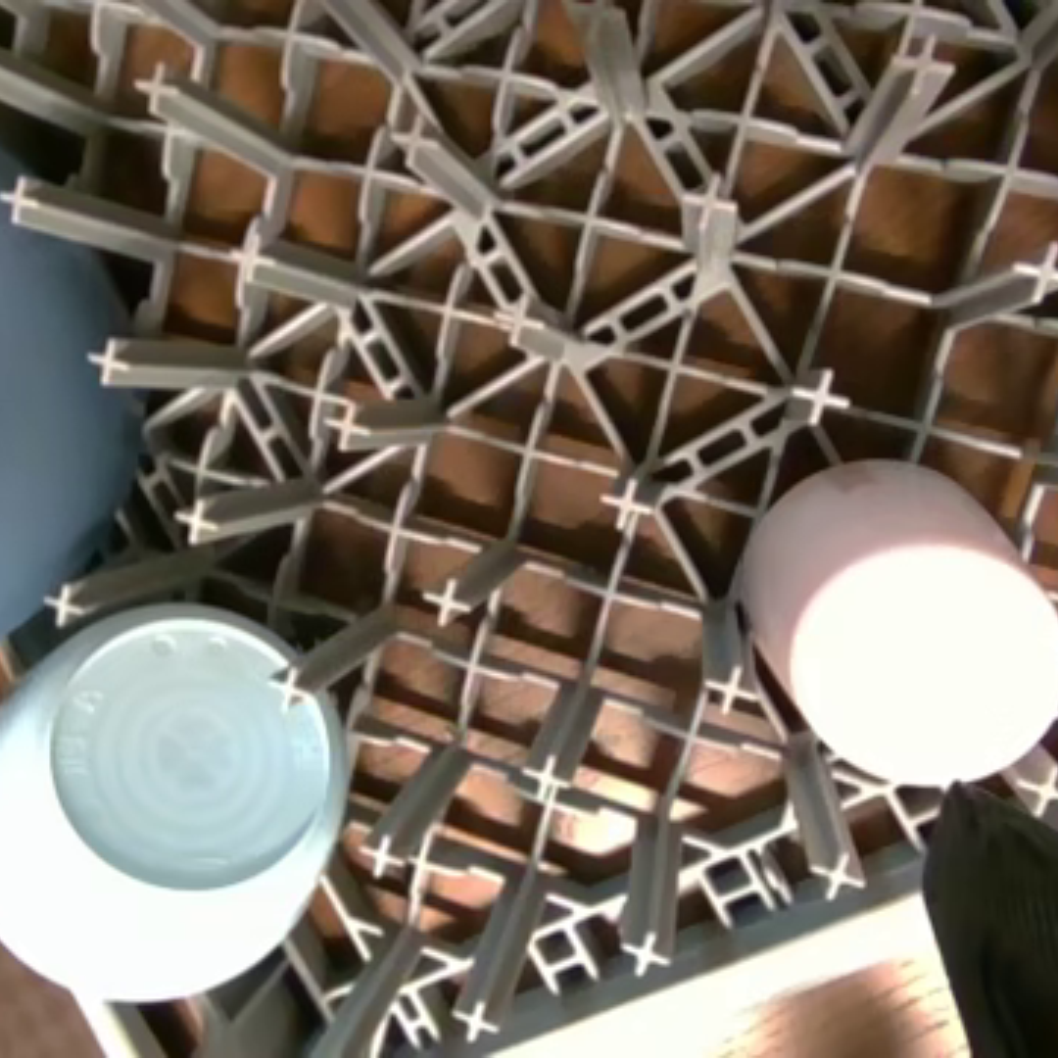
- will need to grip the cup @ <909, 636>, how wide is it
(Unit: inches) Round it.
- Best guess: 2 inches.
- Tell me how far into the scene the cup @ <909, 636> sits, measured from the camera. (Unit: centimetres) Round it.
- The camera is 21 centimetres from the cup @ <909, 636>.
